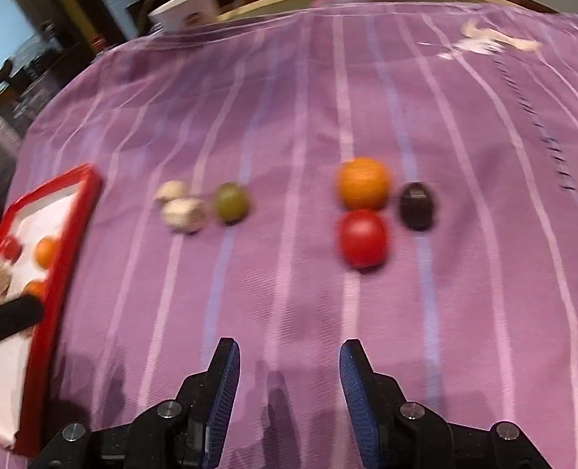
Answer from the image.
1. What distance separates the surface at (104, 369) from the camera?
7.5 in.
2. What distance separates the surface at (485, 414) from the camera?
4.7 in.
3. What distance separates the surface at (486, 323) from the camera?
5.7 in.
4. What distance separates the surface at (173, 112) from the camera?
13.8 in.
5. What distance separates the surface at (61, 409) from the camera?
7.1 in.
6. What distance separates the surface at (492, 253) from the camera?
6.4 in.
